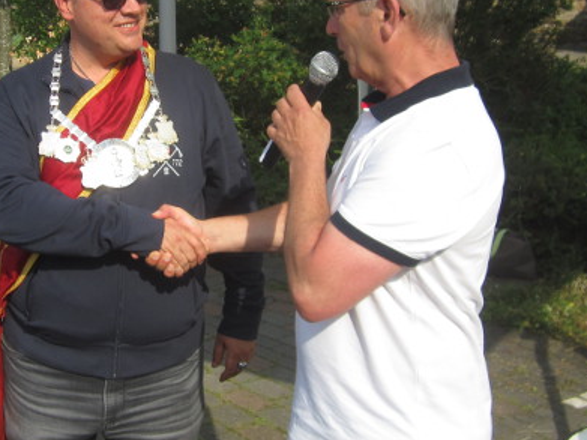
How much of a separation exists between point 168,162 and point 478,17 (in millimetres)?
8333

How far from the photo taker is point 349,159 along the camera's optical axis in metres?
1.98

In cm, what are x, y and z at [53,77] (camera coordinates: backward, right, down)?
(-245, -64, -38)

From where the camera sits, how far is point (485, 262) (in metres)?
1.99

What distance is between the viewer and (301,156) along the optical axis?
6.21ft

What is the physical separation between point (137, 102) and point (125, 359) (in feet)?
2.24

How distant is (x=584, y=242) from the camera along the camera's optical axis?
23.0ft

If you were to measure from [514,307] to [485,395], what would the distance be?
4118 millimetres

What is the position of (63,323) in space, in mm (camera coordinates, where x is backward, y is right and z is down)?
(-2382, -595, 270)

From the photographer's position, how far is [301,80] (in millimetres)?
9202

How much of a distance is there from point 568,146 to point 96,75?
627cm

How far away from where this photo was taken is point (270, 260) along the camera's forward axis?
7.40 metres

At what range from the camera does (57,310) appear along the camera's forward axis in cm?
238

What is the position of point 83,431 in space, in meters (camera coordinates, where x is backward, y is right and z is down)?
(-2.48, -0.57, 0.57)

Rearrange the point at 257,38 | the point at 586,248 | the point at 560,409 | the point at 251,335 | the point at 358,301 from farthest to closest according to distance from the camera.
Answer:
the point at 257,38 > the point at 586,248 > the point at 560,409 > the point at 251,335 > the point at 358,301

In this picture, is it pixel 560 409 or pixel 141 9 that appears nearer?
pixel 141 9

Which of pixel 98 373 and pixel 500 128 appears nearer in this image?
pixel 98 373

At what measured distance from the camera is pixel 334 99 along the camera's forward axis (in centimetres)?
1015

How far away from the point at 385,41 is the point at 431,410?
74cm

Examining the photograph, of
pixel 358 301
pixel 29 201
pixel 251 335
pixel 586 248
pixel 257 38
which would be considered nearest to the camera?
pixel 358 301

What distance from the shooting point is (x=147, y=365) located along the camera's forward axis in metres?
2.47

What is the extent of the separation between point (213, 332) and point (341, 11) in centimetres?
389

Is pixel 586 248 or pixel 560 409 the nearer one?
pixel 560 409
